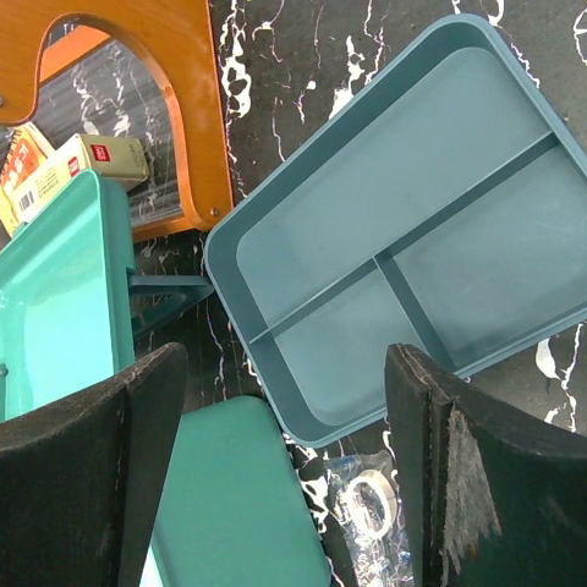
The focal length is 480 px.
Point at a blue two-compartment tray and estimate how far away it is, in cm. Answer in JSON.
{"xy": [445, 223], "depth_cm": 26.2}
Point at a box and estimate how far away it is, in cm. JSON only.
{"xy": [119, 159], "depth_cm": 35.4}
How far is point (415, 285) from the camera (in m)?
0.274
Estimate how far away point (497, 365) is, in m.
0.254
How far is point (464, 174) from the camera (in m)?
0.255
